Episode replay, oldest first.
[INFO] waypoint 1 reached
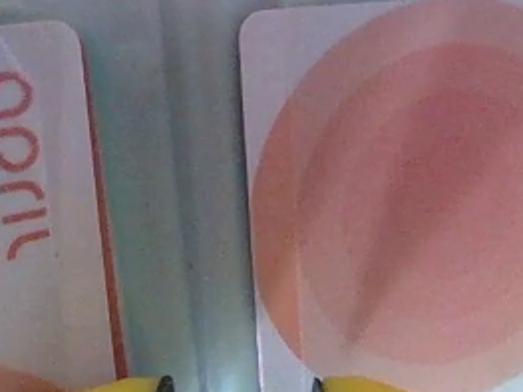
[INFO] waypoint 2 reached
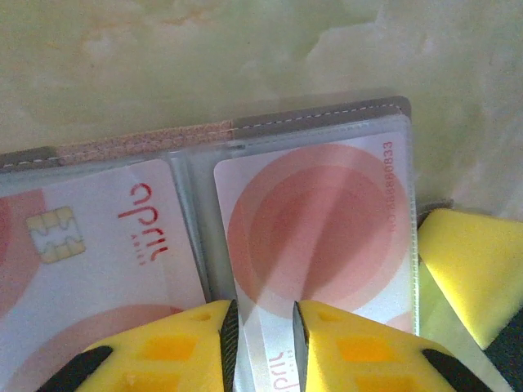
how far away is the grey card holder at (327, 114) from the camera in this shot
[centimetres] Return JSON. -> {"estimate_cm": 9.8}
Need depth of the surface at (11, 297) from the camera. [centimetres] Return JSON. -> {"estimate_cm": 6.9}
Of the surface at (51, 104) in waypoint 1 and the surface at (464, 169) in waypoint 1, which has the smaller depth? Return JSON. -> {"estimate": "surface at (51, 104) in waypoint 1"}
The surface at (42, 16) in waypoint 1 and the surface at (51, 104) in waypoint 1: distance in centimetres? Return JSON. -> {"estimate_cm": 1.1}
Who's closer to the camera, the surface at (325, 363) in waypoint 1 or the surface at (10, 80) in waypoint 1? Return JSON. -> {"estimate": "surface at (10, 80) in waypoint 1"}
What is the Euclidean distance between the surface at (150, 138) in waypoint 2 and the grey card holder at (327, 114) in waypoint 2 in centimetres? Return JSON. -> {"estimate_cm": 5.2}
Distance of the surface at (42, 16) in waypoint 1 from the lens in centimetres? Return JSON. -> {"estimate_cm": 8.6}
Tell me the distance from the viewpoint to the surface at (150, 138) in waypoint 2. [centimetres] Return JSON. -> {"estimate_cm": 8.4}
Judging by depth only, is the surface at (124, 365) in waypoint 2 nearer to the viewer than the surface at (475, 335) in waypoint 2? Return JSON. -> {"estimate": true}
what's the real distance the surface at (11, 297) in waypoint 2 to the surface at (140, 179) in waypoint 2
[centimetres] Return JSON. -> {"estimate_cm": 3.7}
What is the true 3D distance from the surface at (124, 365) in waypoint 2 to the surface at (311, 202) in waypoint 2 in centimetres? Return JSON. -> {"estimate_cm": 5.8}
